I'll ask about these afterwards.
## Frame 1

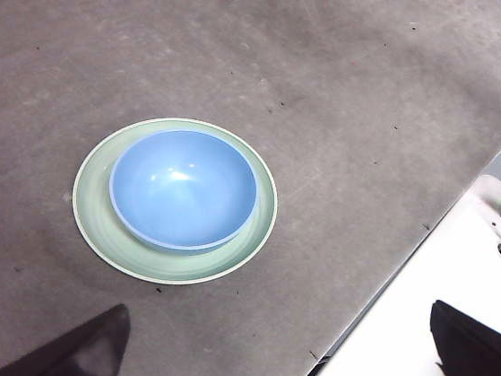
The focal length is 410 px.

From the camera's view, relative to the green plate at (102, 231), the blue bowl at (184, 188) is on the right.
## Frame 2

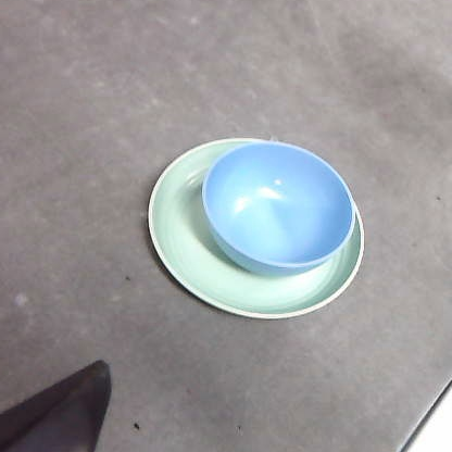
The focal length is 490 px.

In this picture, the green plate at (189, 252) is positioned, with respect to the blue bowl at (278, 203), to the left.
